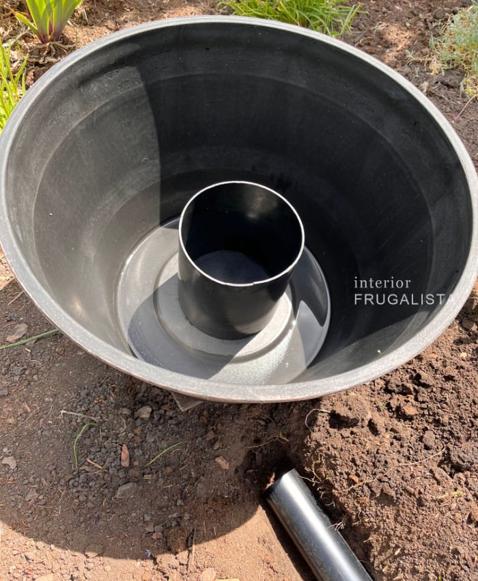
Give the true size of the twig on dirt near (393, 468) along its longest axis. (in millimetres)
106
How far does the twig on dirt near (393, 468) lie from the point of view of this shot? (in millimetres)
549
